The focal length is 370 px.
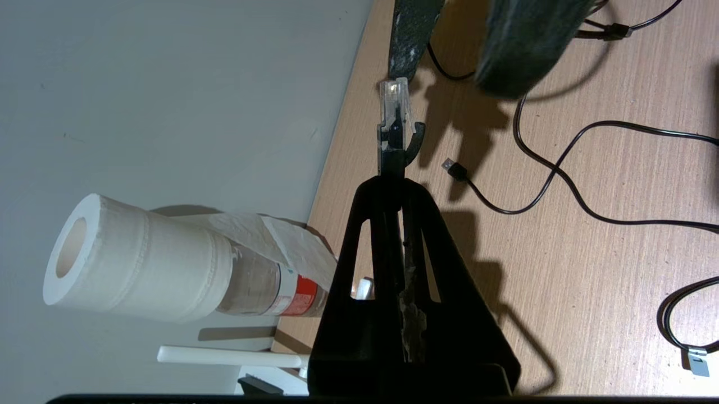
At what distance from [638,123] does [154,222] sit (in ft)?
1.390

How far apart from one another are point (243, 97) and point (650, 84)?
41.5 cm

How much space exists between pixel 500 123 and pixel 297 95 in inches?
10.19

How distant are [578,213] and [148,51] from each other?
0.429 meters

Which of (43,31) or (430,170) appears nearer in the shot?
(43,31)

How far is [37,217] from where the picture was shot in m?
0.289

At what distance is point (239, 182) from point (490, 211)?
28.6 cm

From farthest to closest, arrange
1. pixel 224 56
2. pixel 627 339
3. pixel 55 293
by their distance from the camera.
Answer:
pixel 224 56 → pixel 627 339 → pixel 55 293

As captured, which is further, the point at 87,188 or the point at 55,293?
the point at 87,188

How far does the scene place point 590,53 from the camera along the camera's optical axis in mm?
378

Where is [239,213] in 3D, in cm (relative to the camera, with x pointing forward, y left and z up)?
(42.2, 13.6, -0.8)

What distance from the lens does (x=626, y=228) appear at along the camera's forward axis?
319 mm

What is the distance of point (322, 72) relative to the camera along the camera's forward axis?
520mm

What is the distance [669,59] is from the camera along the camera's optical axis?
0.337m

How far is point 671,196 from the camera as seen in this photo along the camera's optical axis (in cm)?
30.8

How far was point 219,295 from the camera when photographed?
0.963ft

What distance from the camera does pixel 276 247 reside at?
39.4 cm

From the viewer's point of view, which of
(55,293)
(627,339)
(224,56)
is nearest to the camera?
(55,293)

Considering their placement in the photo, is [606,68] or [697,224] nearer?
[697,224]

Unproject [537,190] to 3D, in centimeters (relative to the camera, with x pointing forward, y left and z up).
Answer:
(37.0, -18.3, 1.6)

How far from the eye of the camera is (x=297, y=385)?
421 millimetres

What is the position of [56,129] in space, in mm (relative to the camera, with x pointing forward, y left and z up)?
(291, 240, 62)

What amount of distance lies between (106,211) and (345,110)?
38.1cm
